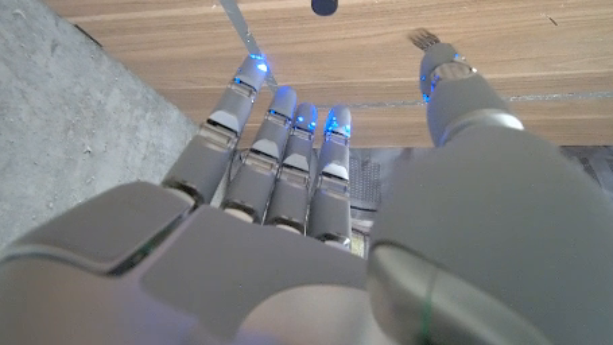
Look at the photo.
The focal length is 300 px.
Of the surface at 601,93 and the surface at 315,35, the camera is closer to the surface at 315,35.
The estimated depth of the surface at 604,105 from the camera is 523 mm.
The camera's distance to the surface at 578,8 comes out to 319 mm.
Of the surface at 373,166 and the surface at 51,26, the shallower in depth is the surface at 51,26.
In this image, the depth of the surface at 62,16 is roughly 379 mm.
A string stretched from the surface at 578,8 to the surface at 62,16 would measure 617 mm.
